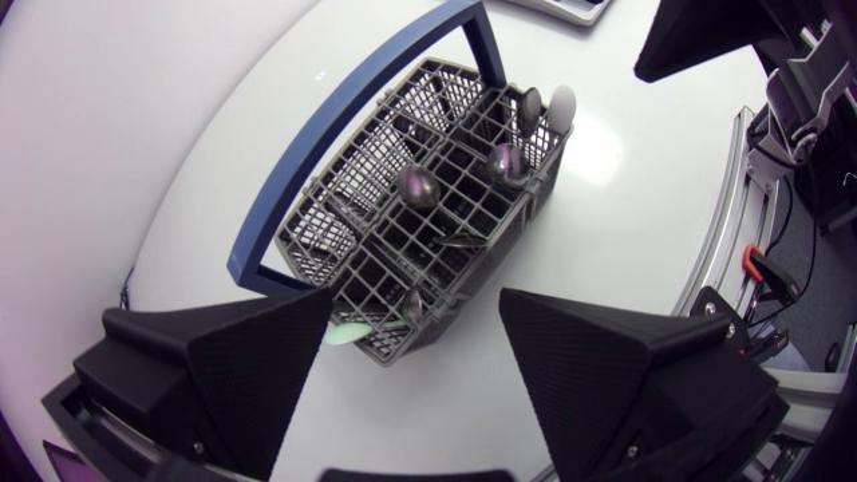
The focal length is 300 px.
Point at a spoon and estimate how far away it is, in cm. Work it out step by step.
Position in the image: (506, 165)
Edge pixels: (508, 143), (508, 184)
Size in pixels = 184 − 143 = 41 px
Physical size ≈ 2.6 cm
Distance from the camera = focal length × physical size ÷ size in pixels = 300 × 2.6 ÷ 41 = 19.0 cm
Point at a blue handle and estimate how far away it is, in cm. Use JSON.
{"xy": [459, 12], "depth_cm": 13.7}
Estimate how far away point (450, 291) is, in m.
0.19
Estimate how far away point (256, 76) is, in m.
0.56
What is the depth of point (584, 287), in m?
0.26
